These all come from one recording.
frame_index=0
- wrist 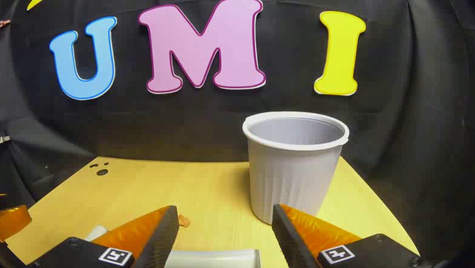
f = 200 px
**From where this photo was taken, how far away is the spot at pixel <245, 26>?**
44.6 cm

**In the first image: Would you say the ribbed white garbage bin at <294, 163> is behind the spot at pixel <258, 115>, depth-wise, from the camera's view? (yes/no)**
no

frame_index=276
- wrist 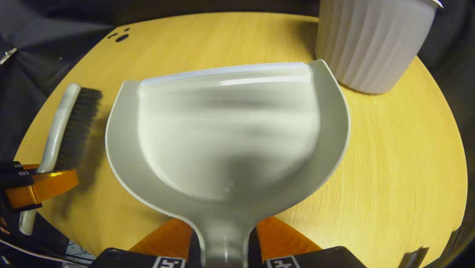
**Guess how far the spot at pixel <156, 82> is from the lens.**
16.2 cm

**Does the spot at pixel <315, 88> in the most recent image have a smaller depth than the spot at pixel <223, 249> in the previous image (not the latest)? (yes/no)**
yes

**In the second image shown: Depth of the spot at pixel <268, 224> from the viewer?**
11.0 cm

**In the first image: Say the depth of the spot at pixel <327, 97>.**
53.7 cm

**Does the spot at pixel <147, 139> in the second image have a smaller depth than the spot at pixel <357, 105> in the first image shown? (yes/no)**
yes

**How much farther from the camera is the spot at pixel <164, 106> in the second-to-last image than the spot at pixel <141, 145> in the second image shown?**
41.8 cm

